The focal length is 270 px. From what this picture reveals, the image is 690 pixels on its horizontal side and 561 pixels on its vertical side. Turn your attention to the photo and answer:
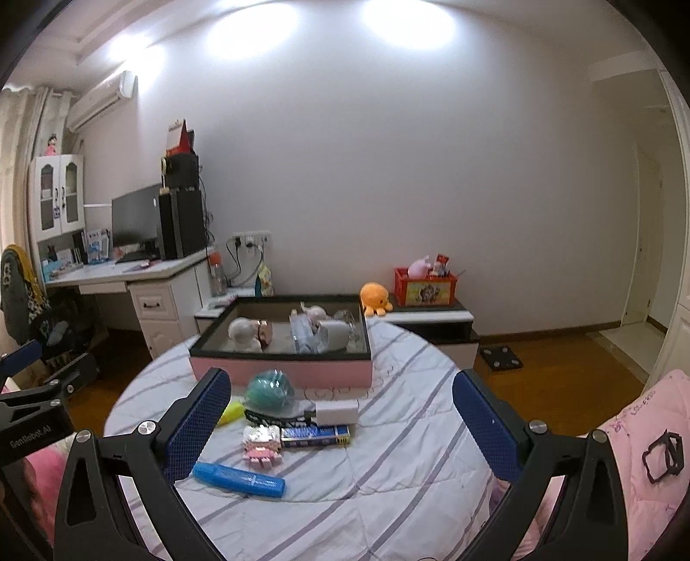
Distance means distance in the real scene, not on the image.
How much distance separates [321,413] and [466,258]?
1544mm

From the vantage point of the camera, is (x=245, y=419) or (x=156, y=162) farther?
(x=156, y=162)

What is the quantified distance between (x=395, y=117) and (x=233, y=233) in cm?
119.0

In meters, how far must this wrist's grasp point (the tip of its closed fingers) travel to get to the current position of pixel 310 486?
0.178

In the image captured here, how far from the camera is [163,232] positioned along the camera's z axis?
1153mm

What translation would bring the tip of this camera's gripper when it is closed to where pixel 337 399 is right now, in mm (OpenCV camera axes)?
(-3, 106, 216)

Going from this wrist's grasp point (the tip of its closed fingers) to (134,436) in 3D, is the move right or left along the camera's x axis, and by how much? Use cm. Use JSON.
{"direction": "left", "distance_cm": 6.3}

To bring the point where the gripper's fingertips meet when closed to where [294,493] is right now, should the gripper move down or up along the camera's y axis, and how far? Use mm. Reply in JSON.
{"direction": "down", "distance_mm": 157}

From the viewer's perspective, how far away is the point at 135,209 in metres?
1.279

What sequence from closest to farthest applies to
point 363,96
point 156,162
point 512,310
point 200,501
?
point 200,501, point 363,96, point 156,162, point 512,310

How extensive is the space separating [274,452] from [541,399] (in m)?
1.552

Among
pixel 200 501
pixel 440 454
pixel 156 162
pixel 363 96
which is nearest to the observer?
pixel 200 501

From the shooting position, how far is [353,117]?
1.271 m

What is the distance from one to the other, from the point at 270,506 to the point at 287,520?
23 mm

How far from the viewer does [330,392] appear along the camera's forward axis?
1.181 ft

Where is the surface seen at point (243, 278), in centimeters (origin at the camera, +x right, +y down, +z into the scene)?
(-60.0, -10.4, 157.8)

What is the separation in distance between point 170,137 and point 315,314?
140.4 centimetres

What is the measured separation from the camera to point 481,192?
1.393 meters

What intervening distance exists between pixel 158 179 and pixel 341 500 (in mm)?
1965

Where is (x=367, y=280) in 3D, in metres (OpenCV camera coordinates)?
(0.166, -0.093, 1.591)

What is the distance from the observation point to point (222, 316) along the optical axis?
19.16 inches

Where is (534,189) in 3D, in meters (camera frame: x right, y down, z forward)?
(1.339, -0.731, 1.354)

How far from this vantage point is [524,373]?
4.452ft

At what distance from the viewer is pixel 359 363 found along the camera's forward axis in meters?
0.356

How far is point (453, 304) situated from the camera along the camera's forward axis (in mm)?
1409

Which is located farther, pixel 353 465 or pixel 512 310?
pixel 512 310

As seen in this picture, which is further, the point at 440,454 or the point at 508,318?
the point at 508,318
